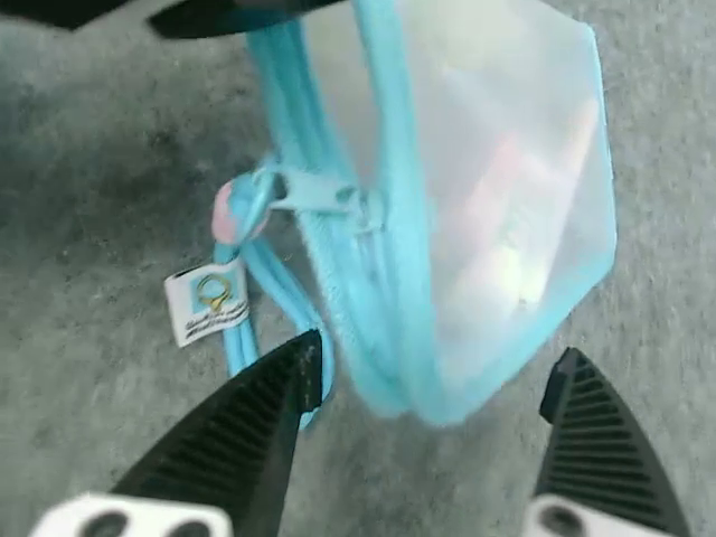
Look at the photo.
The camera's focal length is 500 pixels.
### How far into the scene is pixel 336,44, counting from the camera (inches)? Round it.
Its depth is about 9 in.

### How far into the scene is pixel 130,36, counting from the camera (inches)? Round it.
Its depth is about 8 in.

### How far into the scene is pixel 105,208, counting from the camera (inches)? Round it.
Its depth is about 7 in.

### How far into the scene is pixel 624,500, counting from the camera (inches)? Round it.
Its depth is about 3 in.

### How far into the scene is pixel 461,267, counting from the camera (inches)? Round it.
Its depth is about 9 in.

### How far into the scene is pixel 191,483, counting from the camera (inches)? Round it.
Its depth is about 3 in.

